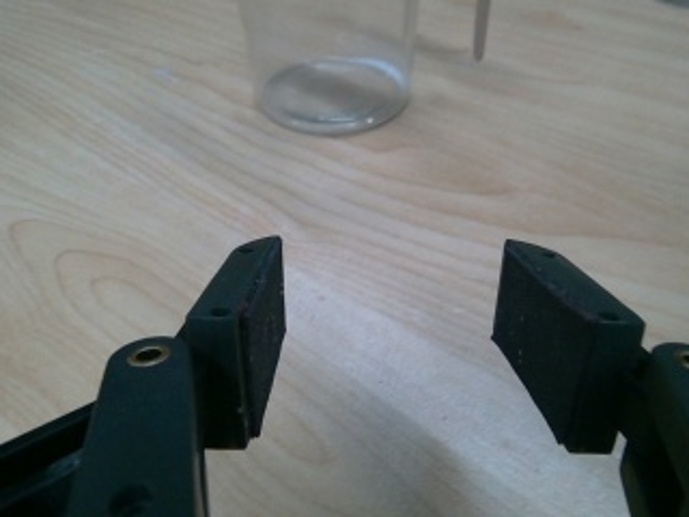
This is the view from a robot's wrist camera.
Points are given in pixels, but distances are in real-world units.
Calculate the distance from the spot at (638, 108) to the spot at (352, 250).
17.7 cm.
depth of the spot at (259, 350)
7.9 cm.
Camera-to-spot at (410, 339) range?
14.9 cm.
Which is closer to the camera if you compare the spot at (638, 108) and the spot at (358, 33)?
The spot at (358, 33).
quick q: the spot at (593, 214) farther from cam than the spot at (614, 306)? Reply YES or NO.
YES.
